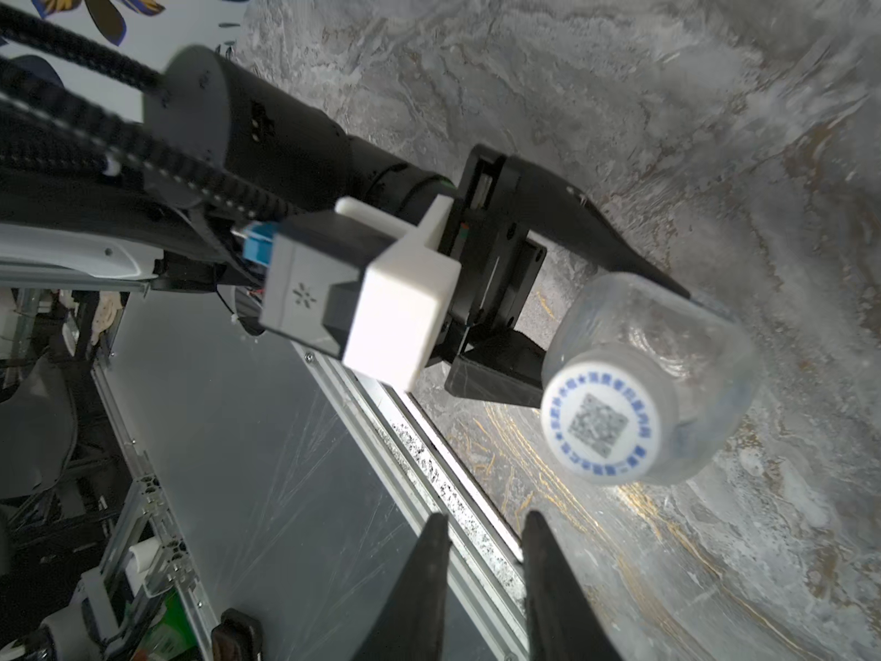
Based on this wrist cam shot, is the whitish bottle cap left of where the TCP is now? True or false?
false

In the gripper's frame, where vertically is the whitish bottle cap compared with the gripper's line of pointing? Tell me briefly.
Estimate: 3.1 cm up.

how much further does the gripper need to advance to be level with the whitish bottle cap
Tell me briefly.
About 0.7 cm along the axis.

